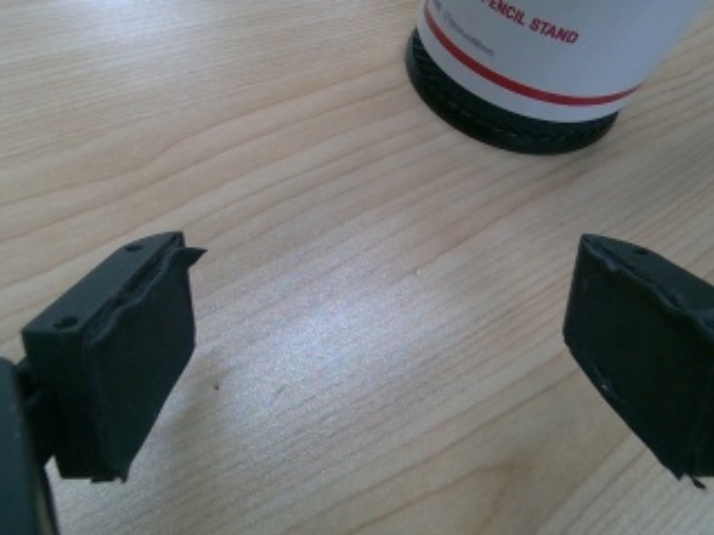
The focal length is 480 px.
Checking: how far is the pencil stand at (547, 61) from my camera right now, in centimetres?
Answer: 13.9
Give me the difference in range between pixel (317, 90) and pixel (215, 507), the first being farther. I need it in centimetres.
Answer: 6.8
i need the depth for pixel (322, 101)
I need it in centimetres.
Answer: 16.7
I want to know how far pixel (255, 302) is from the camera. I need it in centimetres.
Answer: 12.7
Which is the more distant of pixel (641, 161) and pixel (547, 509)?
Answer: pixel (641, 161)
